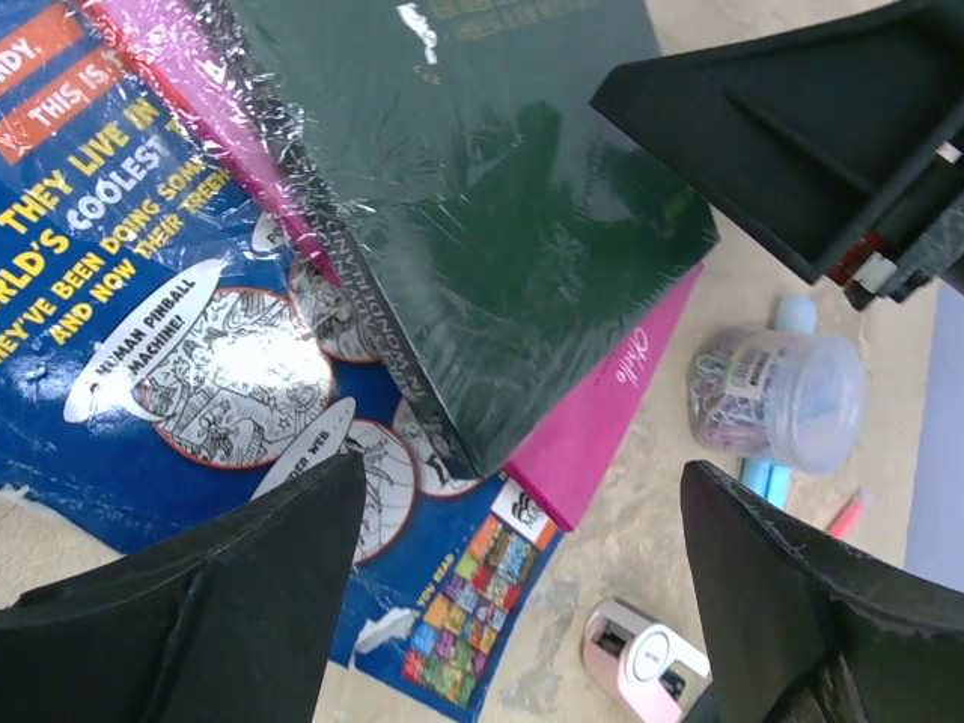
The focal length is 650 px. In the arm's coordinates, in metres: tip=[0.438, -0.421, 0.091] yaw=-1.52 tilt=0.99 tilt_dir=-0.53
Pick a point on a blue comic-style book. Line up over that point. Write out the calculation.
Blue comic-style book: pixel (103, 333)
Going straight down, the gripper lands at: (481, 460)
Offset right in the picture ≈ -0.075 m
Offset up in the picture ≈ 0.031 m
Picture right, in the arm's axes = (cos(yaw), sin(yaw)) = (cos(-1.52), sin(-1.52)) = (0.051, -0.999)
Picture up, in the arm's axes = (-sin(yaw), cos(yaw)) = (0.999, 0.051)
Move = offset right · picture right + offset up · picture up = -0.075 · (0.051, -0.999) + 0.031 · (0.999, 0.051) = (0.027, 0.077) m
Target = tip + move = (0.438, -0.421) + (0.027, 0.077) = (0.465, -0.344) m
Length of the move = √(0.027² + 0.077²) = 0.082 m
Lined up to begin with (within 0.02 m)? 0.082 ≥ 0.02, so no
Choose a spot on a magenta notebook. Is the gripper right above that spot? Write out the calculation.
Magenta notebook: pixel (591, 424)
Going straight down, the gripper lands at: (481, 460)
Offset right in the picture ≈ 0.055 m
Offset up in the picture ≈ 0.001 m
Picture right, in the arm's axes = (cos(yaw), sin(yaw)) = (cos(-1.52), sin(-1.52)) = (0.051, -0.999)
Picture up, in the arm's axes = (-sin(yaw), cos(yaw)) = (0.999, 0.051)
Move = offset right · picture right + offset up · picture up = 0.055 · (0.051, -0.999) + 0.001 · (0.999, 0.051) = (0.004, -0.055) m
Target = tip + move = (0.438, -0.421) + (0.004, -0.055) = (0.442, -0.476) m
Length of the move = √(0.004² + (-0.055)²) = 0.055 m
Lined up (within 0.02 m)? 0.055 ≥ 0.02, so no
